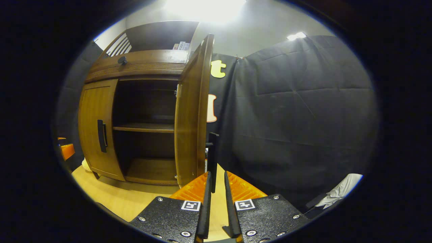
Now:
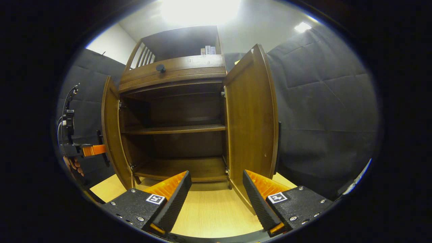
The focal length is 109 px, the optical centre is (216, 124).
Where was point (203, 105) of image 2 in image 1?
[162, 103]
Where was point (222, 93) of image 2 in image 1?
[175, 91]
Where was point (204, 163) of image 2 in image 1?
[156, 165]
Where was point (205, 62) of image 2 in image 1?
[167, 57]
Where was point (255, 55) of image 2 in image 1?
[202, 48]
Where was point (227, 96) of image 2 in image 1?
[178, 95]
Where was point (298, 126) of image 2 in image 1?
[262, 134]
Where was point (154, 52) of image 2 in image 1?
[132, 44]
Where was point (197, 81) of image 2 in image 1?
[153, 76]
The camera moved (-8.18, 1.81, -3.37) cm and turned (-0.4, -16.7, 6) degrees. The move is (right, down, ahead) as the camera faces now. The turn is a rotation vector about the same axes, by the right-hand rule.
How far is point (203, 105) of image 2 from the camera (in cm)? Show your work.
Same point in image 1: (162, 103)
Lens distortion: too large to triangulate
Depth by eye ≈ 76.0 cm
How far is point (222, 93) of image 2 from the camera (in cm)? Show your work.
Same point in image 1: (175, 91)
Lens distortion: too large to triangulate
Depth by eye ≈ 45.7 cm
